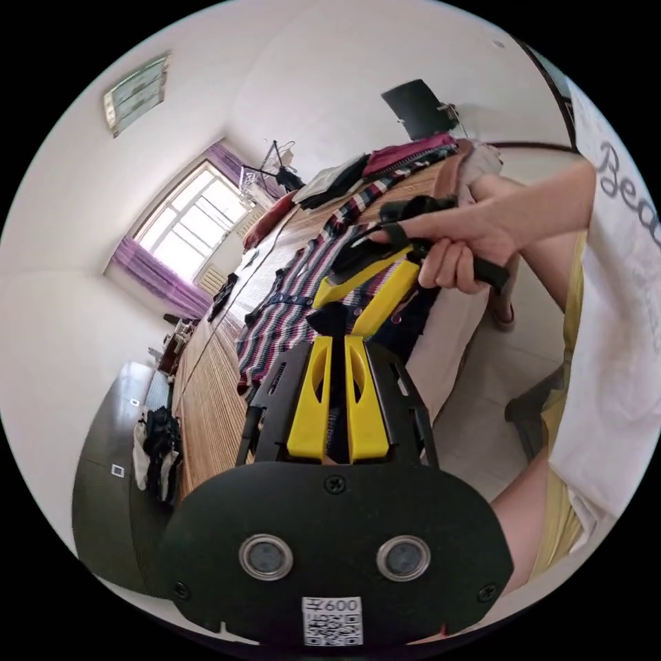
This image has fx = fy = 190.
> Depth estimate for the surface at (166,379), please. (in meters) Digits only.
2.12
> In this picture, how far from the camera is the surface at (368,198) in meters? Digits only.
0.77
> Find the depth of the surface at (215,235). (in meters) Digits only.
4.39
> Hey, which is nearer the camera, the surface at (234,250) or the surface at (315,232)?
surface at (315,232)
